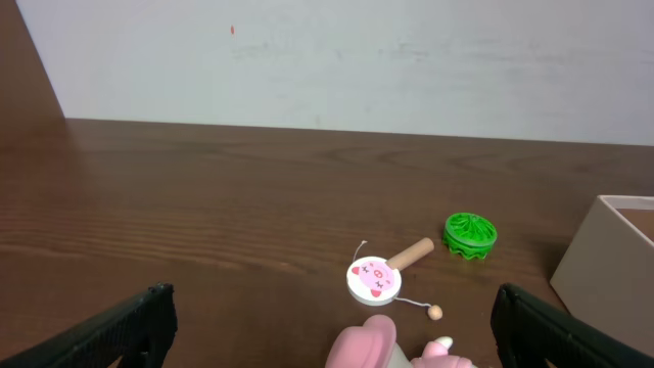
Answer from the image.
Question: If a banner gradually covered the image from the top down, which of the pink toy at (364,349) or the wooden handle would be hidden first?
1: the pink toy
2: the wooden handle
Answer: 2

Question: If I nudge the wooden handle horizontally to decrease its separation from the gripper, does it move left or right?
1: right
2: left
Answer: 2

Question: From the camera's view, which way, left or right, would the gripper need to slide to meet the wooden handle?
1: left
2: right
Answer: 2

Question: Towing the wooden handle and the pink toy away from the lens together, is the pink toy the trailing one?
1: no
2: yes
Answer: 2

